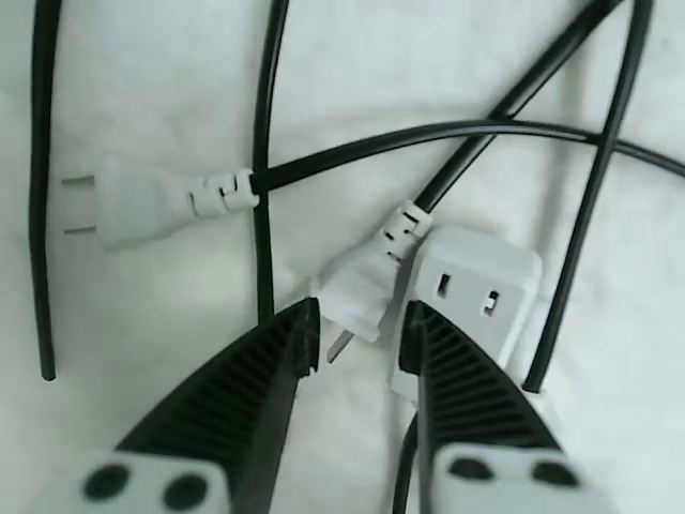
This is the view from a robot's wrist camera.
Find the distance between the spot at (349, 416) and the camera. (Unit: centimeters) Just the number.
16.0
please estimate depth for the white plastic outlet socket at (482, 281)
(Unit: centimeters) Just the number.
12.6
What's the depth to the spot at (282, 296) in centimeters? Just the number.
14.1
what depth is the spot at (331, 160) at
(Unit: centimeters) Just the number.
12.2
what is distance of the spot at (661, 380) to the camera
(Unit: centimeters) Just the number.
15.3
